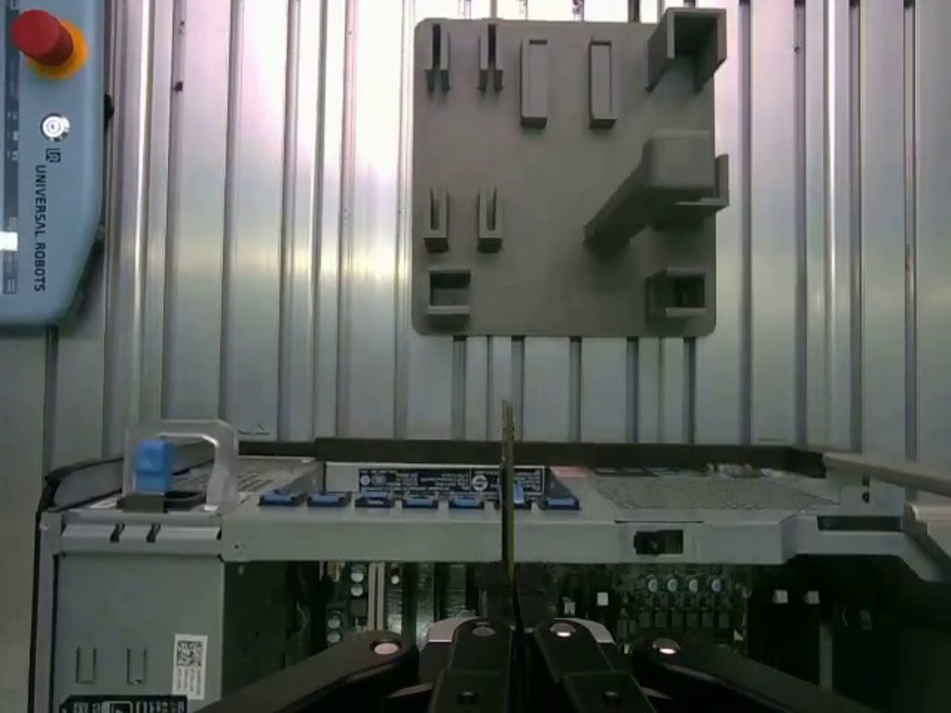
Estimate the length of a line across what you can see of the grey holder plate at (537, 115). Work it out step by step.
Real size: about 20.2 cm
Opposite edges: (413, 172), (727, 172)
Size in pixels = 727 - 413 = 314 px
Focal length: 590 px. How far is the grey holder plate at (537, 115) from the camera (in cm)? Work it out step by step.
Distance from the camera = focal length * real size / size in pixels = 590 * 20.2 / 314 = 38.0 cm
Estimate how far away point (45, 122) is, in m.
0.366
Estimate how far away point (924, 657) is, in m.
0.295
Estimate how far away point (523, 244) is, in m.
0.399
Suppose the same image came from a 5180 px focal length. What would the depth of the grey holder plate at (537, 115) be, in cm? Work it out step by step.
Distance from the camera = focal length * real size / size in pixels = 5180 * 20.2 / 314 = 333.2 cm
